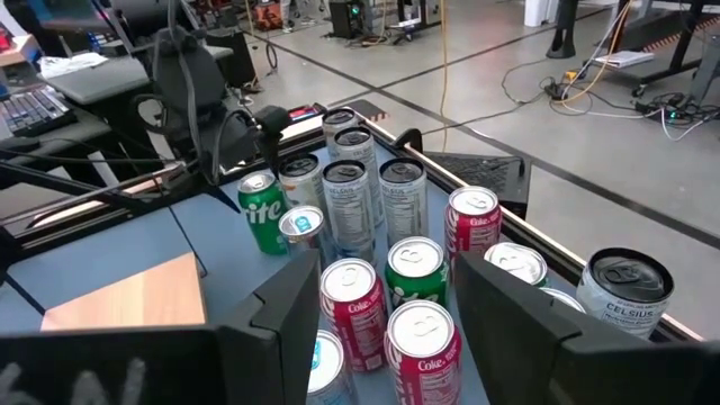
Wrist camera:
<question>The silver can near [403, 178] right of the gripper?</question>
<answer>Yep</answer>
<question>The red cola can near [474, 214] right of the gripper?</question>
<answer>Yep</answer>
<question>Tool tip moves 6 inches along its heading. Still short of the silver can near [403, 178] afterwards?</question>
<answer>Yep</answer>
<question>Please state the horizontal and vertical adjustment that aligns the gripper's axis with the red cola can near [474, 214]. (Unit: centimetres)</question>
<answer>The gripper should go 10.9 centimetres right and 9.6 centimetres down.</answer>
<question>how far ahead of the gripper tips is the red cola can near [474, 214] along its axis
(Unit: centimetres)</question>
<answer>Estimated 27.6 centimetres.</answer>
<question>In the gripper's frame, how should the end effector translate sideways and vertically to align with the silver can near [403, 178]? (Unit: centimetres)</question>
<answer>The alignment correction needed for the silver can near [403, 178] in the gripper's frame is 3.2 centimetres right and 6.4 centimetres down.</answer>
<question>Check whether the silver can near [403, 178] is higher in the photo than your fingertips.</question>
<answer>Yep.</answer>
